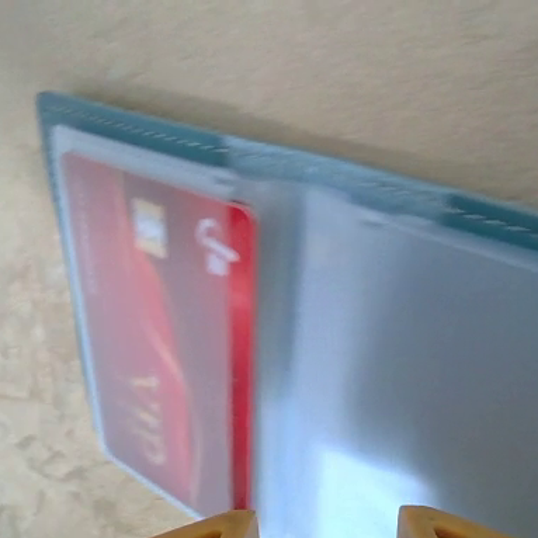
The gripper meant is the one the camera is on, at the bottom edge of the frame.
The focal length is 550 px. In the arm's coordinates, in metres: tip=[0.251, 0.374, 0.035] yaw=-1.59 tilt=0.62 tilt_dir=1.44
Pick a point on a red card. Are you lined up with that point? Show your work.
Red card: at (160, 337)
Going straight down, the gripper lands at: (379, 482)
Gap right in the picture ≈ -0.053 m
Gap up in the picture ≈ 0.019 m
Picture right, in the arm's axes = (cos(yaw), sin(yaw)) = (cos(-1.59), sin(-1.59)) = (-0.019, -1.000)
Picture up, in the arm's axes = (-sin(yaw), cos(yaw)) = (1.000, -0.019)
Move = gap right × picture right + gap up × picture up = -0.053 × (-0.019, -1.000) + 0.019 × (1.000, -0.019) = (0.020, 0.053) m
Target = tip + move = (0.251, 0.374) + (0.020, 0.053) = (0.271, 0.427) m
Length of the move = √(0.020² + 0.053²) = 0.057 m
Lined up (within 0.02 m)? 0.057 ≥ 0.02, so no
